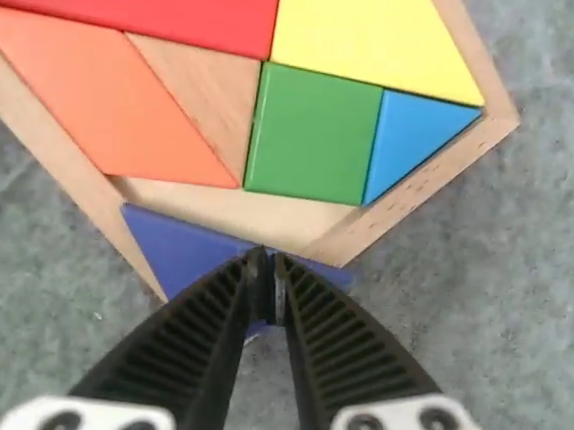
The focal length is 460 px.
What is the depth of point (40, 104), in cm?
11.1
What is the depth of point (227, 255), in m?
0.12
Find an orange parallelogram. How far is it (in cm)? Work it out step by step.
Pixel: (98, 88)
Edges: (63, 127), (143, 59)
Apparent span = sqrt((143 - 63)**2 + (127 - 59)**2) = 105 px
Physical span ~ 2.6 cm
Distance = focal length * physical span / apparent span = 460 * 2.6 / 105 = 11.4 cm
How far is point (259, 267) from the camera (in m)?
0.12
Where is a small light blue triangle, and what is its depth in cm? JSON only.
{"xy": [412, 139], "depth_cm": 13.7}
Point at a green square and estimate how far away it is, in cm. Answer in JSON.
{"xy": [309, 133], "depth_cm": 12.8}
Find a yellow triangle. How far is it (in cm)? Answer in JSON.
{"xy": [361, 27], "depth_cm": 13.0}
